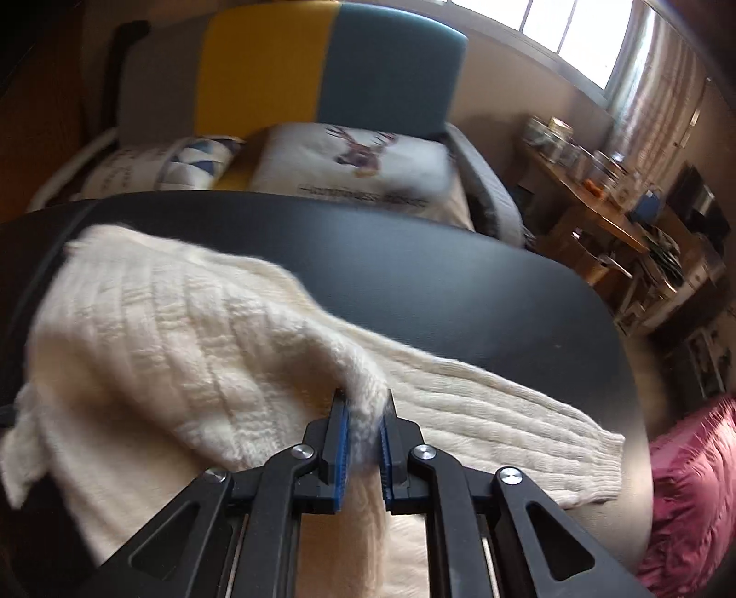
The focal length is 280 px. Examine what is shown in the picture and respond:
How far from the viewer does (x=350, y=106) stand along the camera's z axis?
61.4 centimetres

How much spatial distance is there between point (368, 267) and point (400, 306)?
0.054 metres

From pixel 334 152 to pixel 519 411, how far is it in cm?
60.3

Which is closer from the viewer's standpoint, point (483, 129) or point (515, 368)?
point (515, 368)

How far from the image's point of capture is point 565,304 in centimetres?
31.8

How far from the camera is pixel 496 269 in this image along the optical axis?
0.321 m

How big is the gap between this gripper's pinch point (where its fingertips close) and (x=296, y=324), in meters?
0.048

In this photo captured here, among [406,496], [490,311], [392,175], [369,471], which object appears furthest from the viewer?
[392,175]

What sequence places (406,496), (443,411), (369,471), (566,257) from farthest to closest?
(566,257) → (443,411) → (369,471) → (406,496)

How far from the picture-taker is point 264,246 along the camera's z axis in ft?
0.898

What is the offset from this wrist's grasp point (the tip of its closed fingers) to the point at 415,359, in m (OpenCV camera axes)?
(0.040, -0.006, 0.089)

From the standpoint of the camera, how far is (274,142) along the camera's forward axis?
0.575 metres

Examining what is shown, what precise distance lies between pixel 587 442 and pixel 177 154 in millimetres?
929

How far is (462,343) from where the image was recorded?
24.6cm

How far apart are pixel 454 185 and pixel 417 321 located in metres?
0.498

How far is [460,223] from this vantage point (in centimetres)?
59.2

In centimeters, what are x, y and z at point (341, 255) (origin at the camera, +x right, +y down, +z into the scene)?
(-2.2, -6.5, 28.2)

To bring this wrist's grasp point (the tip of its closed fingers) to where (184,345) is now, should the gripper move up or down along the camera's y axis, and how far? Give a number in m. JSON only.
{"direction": "up", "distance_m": 0.024}

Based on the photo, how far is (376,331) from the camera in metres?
0.238

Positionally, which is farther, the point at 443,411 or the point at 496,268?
the point at 496,268

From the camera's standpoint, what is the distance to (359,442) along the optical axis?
4.01 inches

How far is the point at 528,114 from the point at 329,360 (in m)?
1.249

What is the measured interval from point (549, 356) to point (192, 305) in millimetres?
326

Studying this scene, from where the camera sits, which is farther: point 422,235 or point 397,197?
point 397,197

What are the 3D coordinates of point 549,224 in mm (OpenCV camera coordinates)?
(807, -415, 987)

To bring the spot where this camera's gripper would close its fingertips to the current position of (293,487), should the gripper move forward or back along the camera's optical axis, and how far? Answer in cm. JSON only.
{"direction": "back", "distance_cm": 6.5}

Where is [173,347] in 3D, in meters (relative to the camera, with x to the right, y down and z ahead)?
(-0.095, 0.014, 0.120)
